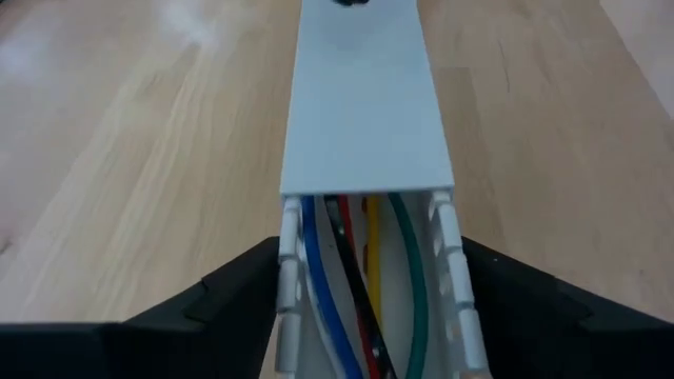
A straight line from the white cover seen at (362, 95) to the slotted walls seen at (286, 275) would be 0.06 m long.
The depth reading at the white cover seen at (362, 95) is 0.11 m.
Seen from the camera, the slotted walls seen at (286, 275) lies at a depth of 0.09 m.
